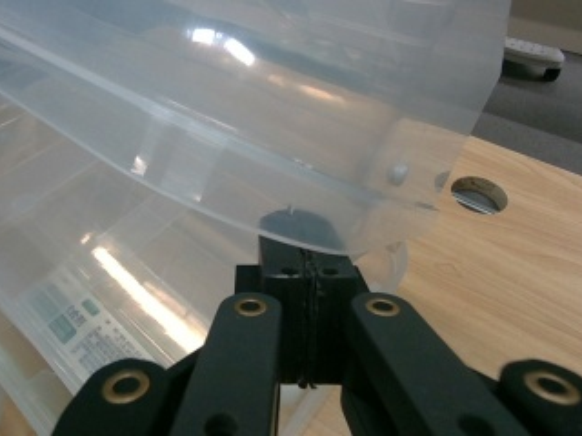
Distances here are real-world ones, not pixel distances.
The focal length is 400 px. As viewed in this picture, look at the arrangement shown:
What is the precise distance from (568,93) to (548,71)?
13.8 cm

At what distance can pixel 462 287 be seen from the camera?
1.051ft

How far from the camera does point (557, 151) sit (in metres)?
1.358

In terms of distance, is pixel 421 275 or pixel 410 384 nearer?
pixel 410 384

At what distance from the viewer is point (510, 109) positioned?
1513 mm

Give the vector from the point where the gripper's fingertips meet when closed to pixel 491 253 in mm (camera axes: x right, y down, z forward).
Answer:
(168, 23, 232)

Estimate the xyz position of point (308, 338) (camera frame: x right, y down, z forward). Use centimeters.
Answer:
(0.3, 2.6, 8.4)

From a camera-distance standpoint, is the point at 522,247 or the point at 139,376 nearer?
the point at 139,376

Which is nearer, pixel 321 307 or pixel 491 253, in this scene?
pixel 321 307

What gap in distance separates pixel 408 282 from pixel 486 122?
134.5cm

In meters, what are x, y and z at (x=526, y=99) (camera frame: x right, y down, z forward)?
(0.883, -0.450, 1.561)

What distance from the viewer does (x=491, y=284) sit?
324mm

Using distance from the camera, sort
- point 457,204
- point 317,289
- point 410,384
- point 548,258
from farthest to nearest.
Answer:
1. point 457,204
2. point 548,258
3. point 317,289
4. point 410,384

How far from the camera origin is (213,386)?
0.174ft

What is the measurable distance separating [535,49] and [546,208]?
1554 mm

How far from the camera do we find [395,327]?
6.9cm

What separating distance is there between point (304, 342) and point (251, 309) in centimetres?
1.7

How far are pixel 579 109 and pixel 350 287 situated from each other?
1.806 m

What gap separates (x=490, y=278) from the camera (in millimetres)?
327

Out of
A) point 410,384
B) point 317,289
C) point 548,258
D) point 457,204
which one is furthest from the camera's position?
point 457,204

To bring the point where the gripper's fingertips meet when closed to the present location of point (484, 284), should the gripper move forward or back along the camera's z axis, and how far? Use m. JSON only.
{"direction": "forward", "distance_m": 0.211}

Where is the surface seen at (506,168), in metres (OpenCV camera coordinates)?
(0.216, -0.051, 0.417)

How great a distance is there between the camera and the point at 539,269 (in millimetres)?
335

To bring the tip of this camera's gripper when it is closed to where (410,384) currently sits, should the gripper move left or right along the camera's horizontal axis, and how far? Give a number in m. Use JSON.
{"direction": "right", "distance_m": 0.017}

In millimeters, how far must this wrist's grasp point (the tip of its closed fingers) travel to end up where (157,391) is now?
64

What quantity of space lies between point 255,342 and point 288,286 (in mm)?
22

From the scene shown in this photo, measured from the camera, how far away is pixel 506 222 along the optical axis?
1.206 feet
